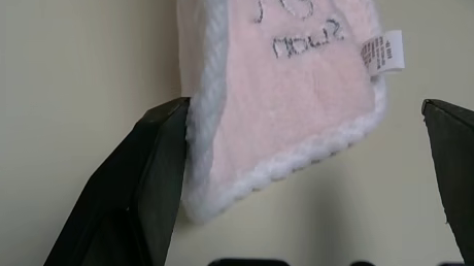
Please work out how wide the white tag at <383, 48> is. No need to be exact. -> about 2 cm
